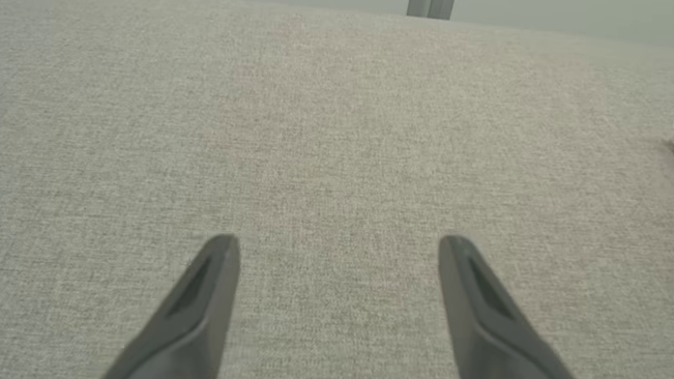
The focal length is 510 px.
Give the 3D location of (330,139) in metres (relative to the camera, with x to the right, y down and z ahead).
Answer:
(-0.003, -0.025, 0.254)

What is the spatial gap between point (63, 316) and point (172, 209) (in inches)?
2.35

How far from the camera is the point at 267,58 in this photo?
0.319 metres

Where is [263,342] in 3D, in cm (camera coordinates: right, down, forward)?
(-2.4, 5.1, 16.7)

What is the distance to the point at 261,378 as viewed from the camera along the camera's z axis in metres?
0.158

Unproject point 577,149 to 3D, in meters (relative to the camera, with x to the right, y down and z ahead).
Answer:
(0.127, -0.021, 0.269)

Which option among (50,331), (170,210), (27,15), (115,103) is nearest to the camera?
(50,331)

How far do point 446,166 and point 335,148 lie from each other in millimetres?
54

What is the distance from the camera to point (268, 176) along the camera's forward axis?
22.8 cm

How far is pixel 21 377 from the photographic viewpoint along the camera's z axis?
14.9cm

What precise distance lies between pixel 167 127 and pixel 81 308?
0.353 ft

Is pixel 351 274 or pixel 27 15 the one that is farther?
pixel 27 15

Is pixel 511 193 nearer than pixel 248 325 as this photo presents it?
No

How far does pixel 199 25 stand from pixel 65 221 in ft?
0.670

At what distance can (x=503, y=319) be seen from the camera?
81 mm

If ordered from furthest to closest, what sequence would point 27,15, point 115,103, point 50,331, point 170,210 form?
point 27,15
point 115,103
point 170,210
point 50,331

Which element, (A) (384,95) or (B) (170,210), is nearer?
(B) (170,210)

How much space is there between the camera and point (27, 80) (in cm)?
27.4

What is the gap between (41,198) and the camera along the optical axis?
20.4 cm

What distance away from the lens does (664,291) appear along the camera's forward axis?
0.655 ft

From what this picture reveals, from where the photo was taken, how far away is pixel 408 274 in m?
0.194

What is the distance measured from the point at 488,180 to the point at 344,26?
0.195 m
